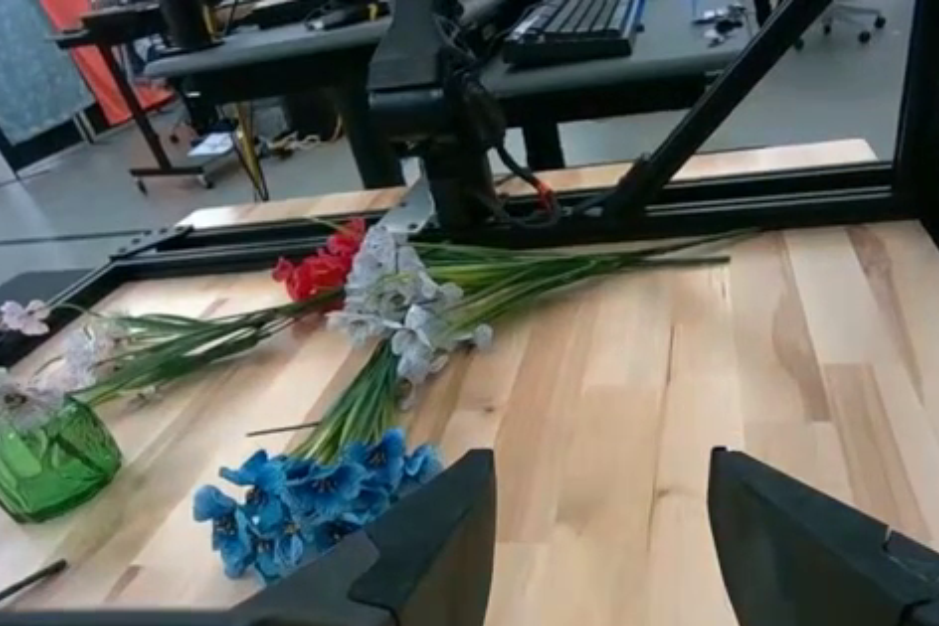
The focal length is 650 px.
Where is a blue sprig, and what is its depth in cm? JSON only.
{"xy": [313, 499], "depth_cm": 28.7}
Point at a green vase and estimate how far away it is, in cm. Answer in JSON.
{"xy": [44, 468], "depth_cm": 36.3}
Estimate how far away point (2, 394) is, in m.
0.35
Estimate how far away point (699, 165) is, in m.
0.61
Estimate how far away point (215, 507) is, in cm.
30.0
